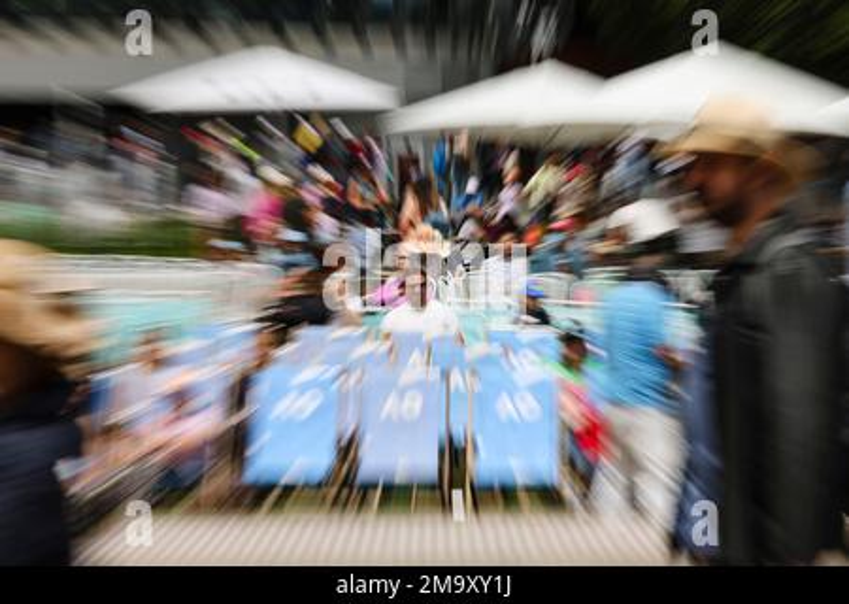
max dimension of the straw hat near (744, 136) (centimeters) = 34.2
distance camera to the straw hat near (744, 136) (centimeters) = 201.6
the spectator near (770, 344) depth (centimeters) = 178.2
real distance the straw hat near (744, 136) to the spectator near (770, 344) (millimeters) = 587
